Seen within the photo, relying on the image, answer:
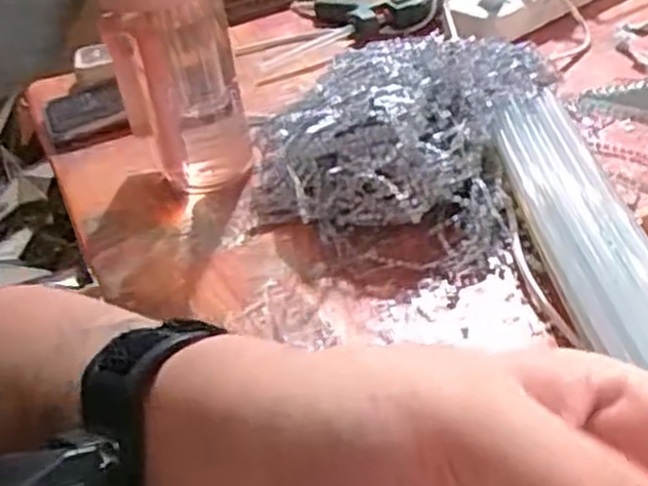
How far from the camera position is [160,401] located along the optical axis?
225 mm

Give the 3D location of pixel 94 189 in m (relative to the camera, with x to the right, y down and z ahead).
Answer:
(-0.182, -0.043, 0.615)

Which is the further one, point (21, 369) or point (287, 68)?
point (287, 68)

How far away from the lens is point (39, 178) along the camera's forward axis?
1396 mm

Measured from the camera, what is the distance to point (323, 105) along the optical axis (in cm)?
53.6

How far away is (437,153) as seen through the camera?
0.50m

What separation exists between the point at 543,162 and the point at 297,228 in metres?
0.17

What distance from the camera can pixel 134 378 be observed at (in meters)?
0.23

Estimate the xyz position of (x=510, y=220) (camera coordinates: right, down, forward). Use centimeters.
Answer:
(12.0, -1.4, 49.5)

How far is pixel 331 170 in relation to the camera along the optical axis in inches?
20.13

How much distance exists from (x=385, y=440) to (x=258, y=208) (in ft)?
1.32

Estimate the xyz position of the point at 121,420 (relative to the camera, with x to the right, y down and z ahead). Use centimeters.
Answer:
(-6.1, 5.4, 23.7)

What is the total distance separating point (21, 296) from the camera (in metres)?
0.34

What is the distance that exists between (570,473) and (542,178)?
15.28 inches

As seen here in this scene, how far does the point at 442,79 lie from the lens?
529 millimetres

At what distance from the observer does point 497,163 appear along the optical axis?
51.2 cm

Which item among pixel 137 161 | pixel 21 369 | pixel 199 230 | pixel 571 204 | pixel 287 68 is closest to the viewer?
pixel 21 369

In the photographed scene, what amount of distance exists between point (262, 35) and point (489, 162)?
1.353ft

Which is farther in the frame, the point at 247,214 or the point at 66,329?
the point at 247,214

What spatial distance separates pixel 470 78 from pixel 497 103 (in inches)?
1.01

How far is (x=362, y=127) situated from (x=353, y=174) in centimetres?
3.2

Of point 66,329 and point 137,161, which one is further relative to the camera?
point 137,161

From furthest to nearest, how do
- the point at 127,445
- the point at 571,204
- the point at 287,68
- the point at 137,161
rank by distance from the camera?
the point at 287,68 → the point at 137,161 → the point at 571,204 → the point at 127,445
